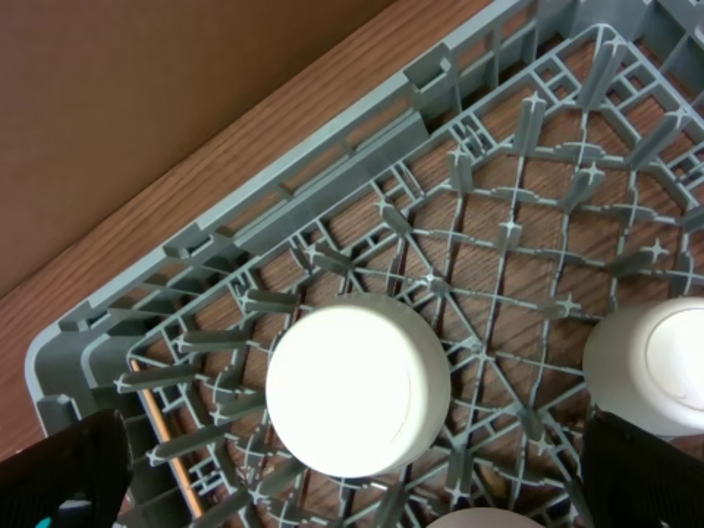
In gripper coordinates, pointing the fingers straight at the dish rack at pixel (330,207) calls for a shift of 2.0 cm left and 4.6 cm down.
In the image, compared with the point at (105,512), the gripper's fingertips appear higher.
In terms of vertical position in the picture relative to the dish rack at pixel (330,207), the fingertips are further down.
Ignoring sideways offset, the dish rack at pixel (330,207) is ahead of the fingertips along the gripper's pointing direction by 29.0 cm.
